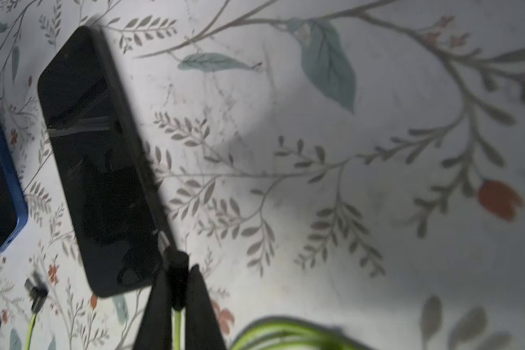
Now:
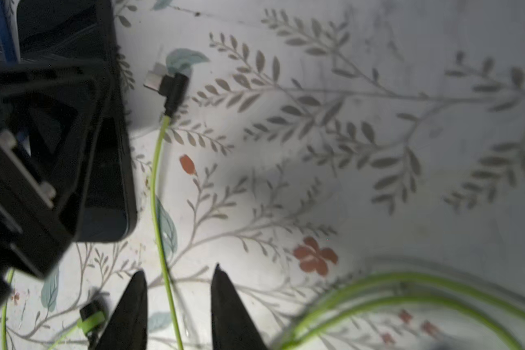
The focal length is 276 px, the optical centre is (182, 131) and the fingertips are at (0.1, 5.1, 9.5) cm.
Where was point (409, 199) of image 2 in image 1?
[271, 262]
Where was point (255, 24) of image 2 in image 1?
[151, 125]
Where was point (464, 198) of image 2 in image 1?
[307, 259]
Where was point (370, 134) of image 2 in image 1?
[236, 208]
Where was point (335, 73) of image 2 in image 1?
[205, 159]
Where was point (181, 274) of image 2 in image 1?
[128, 342]
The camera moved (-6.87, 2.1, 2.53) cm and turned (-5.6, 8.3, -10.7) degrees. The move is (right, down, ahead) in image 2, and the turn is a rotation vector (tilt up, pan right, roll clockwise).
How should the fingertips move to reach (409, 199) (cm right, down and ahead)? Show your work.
Match in image 1: (271, 262)
Lens distortion: small
Without the rotation = (271, 262) rotated by (5.6, -8.3, 10.7) degrees = (205, 237)
Disparity in x = 205 - 409 = -204 px
Pixels from centre = 205 - 182 = 23 px
Depth = (focal length * move right - pixels from centre * move ahead) / disparity = (276 * (-6.87) - 23 * 2.53) / (-204) = (-1896.12 - 58.19) / (-204) = -1954.31 / (-204) = 9.6 cm
Right of the camera ~ 7.9 cm
Down from the camera ~ 2.2 cm
From the fingertips = (right, down, depth) - fingertips = (7.9, 2.2, 9.6) - (0.1, 5.1, 9.5) = (7.8, -2.9, 0.1) cm
Would the fingertips close on that exact spot? no
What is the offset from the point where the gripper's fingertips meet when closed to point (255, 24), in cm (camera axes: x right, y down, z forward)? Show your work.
Match in image 1: (151, 125)
Lens distortion: small
Without the rotation = (151, 125) rotated by (5.6, -8.3, 10.7) degrees = (114, 88)
Disparity in x = 114 - 255 = -141 px
Pixels from centre = 114 - 182 = -68 px
Depth = (focal length * move right - pixels from centre * move ahead) / disparity = (276 * (-6.87) - (-68) * 2.53) / (-141) = (-1896.12 - (-172.04)) / (-141) = -1724.08 / (-141) = 12.2 cm
Right of the camera ~ 3.3 cm
Down from the camera ~ -4.4 cm
From the fingertips = (right, down, depth) - fingertips = (3.3, -4.4, 12.2) - (0.1, 5.1, 9.5) = (3.2, -9.5, 2.7) cm
Would the fingertips close on that exact spot? no
